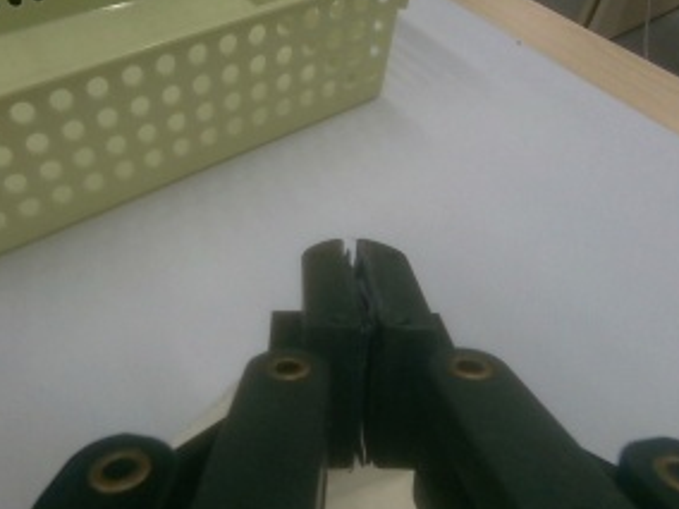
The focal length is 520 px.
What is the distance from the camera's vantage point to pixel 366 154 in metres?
0.292

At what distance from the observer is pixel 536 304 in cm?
23.8

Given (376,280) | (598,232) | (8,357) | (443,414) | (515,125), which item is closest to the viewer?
(443,414)

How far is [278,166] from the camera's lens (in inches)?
11.09

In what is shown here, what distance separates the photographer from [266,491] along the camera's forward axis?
0.050 m

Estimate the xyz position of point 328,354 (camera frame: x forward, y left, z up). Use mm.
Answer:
(80, 2, -15)

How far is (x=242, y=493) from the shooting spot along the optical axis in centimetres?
4.9

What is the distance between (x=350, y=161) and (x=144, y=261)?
0.122 meters

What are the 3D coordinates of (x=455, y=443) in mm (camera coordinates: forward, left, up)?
(62, -13, -22)

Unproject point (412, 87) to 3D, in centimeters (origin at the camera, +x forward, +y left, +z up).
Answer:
(33.4, -4.6, 10.7)

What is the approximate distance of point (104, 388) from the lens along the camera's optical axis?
0.198m

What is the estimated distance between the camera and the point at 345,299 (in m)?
0.086

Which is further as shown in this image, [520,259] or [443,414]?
[520,259]

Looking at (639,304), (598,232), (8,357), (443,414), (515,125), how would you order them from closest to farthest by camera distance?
(443,414) < (8,357) < (639,304) < (598,232) < (515,125)

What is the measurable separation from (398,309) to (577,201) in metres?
0.231

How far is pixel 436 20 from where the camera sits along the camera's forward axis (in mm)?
391

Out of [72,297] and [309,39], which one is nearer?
[72,297]

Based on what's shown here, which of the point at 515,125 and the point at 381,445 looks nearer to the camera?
the point at 381,445

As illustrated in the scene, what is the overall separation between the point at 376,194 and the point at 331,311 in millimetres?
196

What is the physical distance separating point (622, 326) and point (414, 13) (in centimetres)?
27.6

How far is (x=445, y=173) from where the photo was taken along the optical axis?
0.287 m

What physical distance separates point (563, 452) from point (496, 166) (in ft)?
0.836

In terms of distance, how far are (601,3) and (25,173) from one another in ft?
5.557
